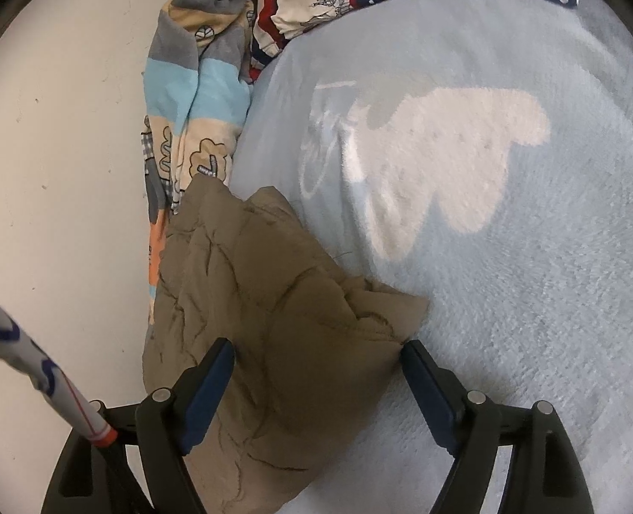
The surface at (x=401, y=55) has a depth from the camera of 0.153 m.
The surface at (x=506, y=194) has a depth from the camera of 0.090 m.
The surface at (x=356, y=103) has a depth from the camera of 0.185 m.
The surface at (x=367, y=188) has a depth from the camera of 0.162 m.
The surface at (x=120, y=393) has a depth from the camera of 0.985 m.
